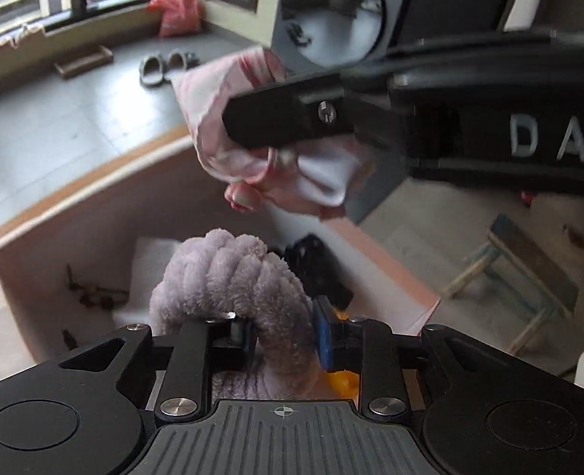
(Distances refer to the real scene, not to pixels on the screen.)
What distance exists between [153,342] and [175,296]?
0.070ft

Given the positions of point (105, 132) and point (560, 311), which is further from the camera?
point (105, 132)

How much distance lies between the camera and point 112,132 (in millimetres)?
1123

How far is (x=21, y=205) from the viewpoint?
33.94 inches

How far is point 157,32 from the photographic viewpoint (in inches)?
67.07

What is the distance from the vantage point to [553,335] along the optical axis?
0.917 meters

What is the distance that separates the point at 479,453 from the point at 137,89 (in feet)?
5.210

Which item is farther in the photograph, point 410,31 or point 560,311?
point 410,31

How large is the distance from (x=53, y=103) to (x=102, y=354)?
159.2cm

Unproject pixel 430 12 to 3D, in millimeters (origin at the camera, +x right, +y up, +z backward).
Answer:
(490, 776, -983)

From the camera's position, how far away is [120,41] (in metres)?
1.589

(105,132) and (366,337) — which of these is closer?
(366,337)

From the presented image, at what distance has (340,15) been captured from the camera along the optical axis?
47.41 inches

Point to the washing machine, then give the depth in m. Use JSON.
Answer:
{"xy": [343, 0], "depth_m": 1.151}

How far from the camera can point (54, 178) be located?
0.953m

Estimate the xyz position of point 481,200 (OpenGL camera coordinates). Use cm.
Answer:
(75.2, 13.7, -125.5)

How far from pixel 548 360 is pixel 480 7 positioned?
45.87 inches

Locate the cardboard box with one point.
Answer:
(59, 237)

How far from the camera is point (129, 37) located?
1614 millimetres
